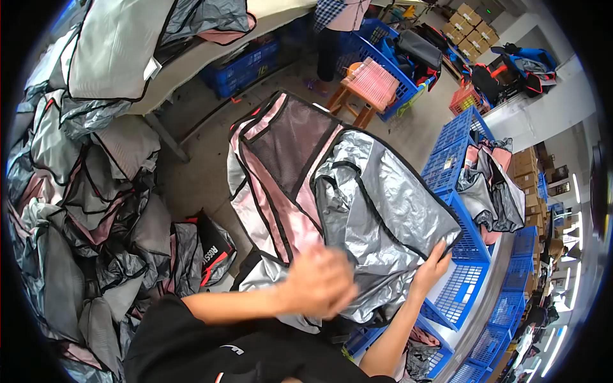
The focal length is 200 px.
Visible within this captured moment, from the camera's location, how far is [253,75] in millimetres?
1224

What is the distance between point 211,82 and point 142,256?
44.13 inches

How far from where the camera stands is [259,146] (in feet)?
1.282

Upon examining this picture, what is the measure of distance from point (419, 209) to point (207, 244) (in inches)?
41.29

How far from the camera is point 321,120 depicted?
1.452ft

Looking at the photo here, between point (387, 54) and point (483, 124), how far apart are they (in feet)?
3.812

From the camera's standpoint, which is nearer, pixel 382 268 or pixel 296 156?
pixel 382 268

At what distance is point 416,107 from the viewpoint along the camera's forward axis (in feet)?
5.524

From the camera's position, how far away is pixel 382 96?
78.2 cm

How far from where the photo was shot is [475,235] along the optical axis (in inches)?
35.50

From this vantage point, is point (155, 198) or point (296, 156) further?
point (155, 198)

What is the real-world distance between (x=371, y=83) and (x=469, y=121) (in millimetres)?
1080

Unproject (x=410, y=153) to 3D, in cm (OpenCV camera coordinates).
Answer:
(84.6, -29.8, 142.3)

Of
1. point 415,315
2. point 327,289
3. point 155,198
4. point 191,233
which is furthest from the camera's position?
point 191,233

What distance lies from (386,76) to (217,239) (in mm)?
1256

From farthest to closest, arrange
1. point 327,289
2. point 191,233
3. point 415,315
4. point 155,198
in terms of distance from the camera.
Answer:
1. point 191,233
2. point 155,198
3. point 415,315
4. point 327,289

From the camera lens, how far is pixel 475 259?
1.011 meters

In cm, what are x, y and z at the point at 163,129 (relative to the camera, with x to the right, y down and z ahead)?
(-68.1, -28.4, 71.2)

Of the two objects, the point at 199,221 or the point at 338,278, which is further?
the point at 199,221

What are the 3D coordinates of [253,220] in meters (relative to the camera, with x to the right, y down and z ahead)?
(-0.149, 0.087, 0.529)

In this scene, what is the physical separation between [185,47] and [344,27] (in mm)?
823

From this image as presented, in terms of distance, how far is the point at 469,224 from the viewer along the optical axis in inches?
35.68

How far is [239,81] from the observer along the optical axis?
1.176m
